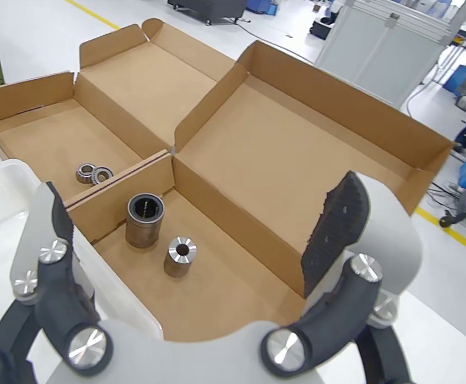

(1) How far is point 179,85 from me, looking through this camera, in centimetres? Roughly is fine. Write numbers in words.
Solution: fifty-four centimetres
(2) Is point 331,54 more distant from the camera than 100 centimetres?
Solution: yes
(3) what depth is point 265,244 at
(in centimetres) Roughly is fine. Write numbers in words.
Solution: forty-one centimetres
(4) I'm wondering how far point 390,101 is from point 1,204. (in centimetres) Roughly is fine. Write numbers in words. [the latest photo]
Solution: two hundred eighty-nine centimetres
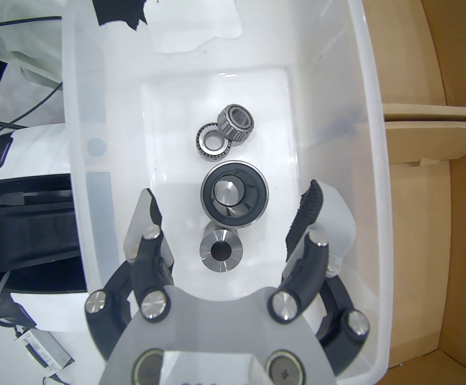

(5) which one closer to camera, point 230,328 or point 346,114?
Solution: point 230,328
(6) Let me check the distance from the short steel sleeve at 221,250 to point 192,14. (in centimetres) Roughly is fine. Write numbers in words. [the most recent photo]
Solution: twenty-six centimetres
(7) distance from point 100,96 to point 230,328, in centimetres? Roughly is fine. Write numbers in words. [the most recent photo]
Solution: seventeen centimetres
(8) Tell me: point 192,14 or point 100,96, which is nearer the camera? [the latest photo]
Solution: point 100,96
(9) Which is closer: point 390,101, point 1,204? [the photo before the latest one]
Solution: point 1,204
